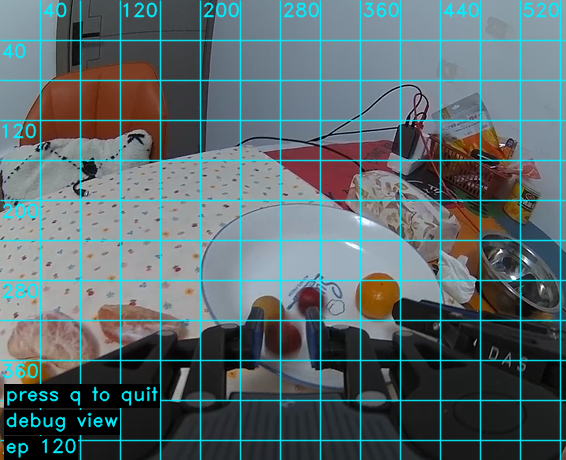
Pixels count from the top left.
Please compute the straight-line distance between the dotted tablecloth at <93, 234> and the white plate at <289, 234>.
22.5 cm
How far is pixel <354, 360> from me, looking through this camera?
7.8 cm
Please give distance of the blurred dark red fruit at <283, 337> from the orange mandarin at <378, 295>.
10.7 cm
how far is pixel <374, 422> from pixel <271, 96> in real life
128.5 cm
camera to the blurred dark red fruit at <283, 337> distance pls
14.9 cm
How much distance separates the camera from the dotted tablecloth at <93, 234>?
28.6 cm
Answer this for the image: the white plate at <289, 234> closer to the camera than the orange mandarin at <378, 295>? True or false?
false
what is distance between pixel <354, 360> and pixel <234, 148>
49.8 cm
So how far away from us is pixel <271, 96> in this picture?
117.3 cm
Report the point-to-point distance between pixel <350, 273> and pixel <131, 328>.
20.3 cm
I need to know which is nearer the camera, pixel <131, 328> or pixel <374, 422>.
pixel <374, 422>
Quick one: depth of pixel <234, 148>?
52.5 cm
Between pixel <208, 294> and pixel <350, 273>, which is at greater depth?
pixel <350, 273>
